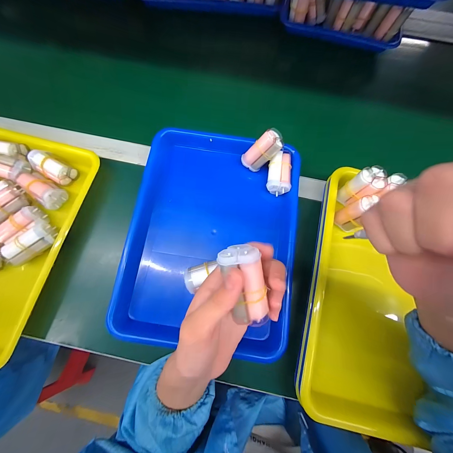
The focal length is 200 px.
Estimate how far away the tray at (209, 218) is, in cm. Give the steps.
Endpoints: (206, 133), (172, 348)
True size: about 34.9 cm
Size in the image = sqrt((206 - 172)^2 + (348 - 133)^2) = 218 px
Depth = focal length * true size / size in the image = 200 * 34.9 / 218 = 32.0 cm
